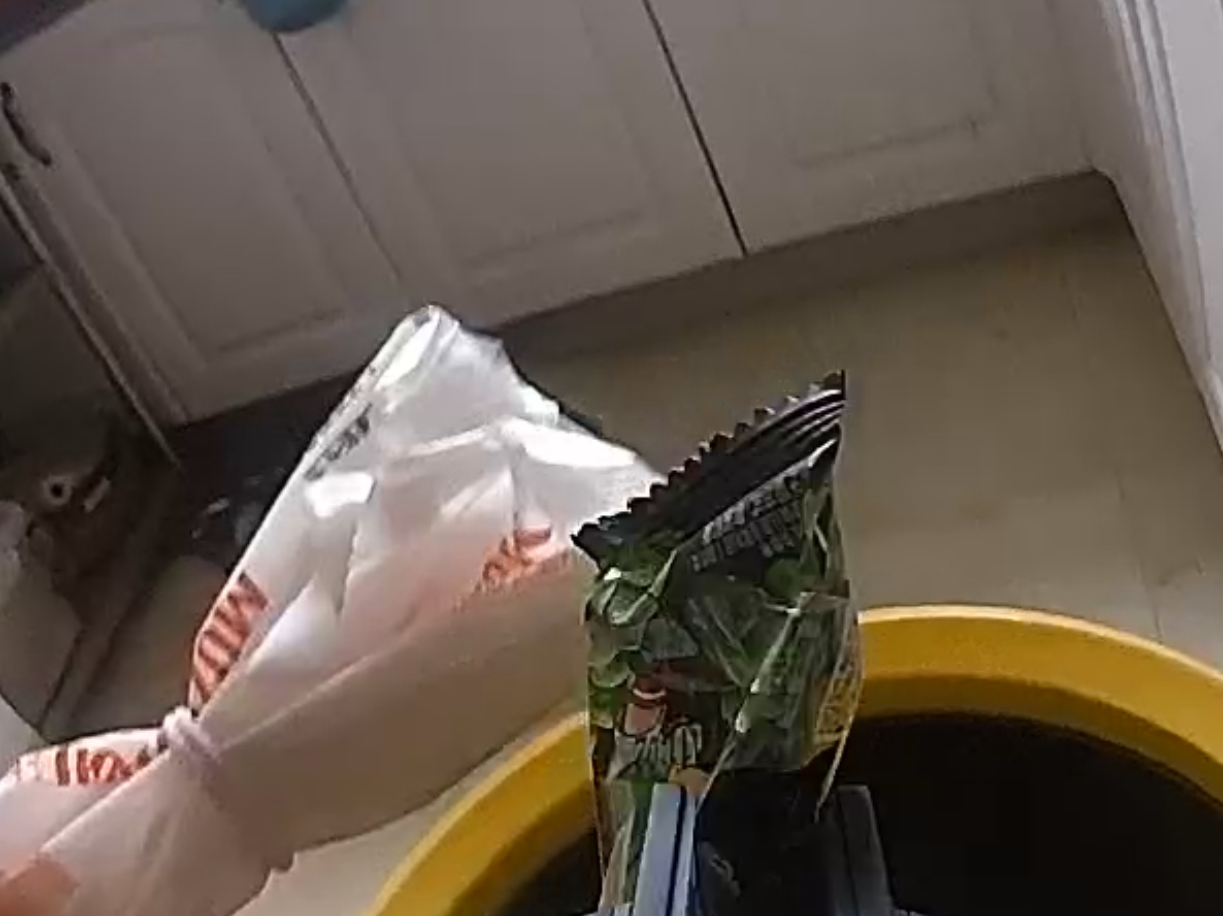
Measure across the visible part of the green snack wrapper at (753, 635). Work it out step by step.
Physical size ≈ 2.6 cm
Edge pixels: (587, 646), (856, 629)
Size in the image = √((856 − 587)² + (646 − 629)²) = 270 px
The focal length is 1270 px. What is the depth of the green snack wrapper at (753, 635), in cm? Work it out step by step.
Depth = focal length × physical size ÷ size in the image = 1270 × 2.6 ÷ 270 = 12.2 cm
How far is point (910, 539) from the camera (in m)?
1.16
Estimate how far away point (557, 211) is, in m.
1.43
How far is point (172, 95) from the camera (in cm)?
132.4
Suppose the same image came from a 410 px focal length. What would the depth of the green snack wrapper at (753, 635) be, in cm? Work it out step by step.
Depth = focal length × physical size ÷ size in the image = 410 × 2.6 ÷ 270 = 3.9 cm
